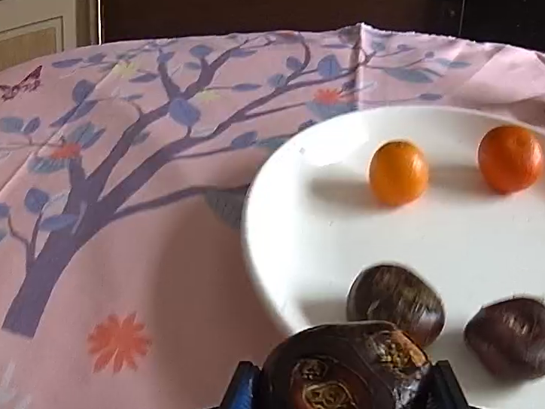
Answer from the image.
Q: Does reaching the small orange at (396, 166) with the camera take a longer move than reaching the dark chestnut-like fruit at (342, 395)?
A: Yes
Q: If a torch held at the camera lights two identical objects, which ends up lit more strongly, the dark chestnut-like fruit at (342, 395) or the small orange at (396, 166)?
A: The dark chestnut-like fruit
Q: If the small orange at (396, 166) is the target, which direction of camera turn would correct the aim, left or right?
A: Right
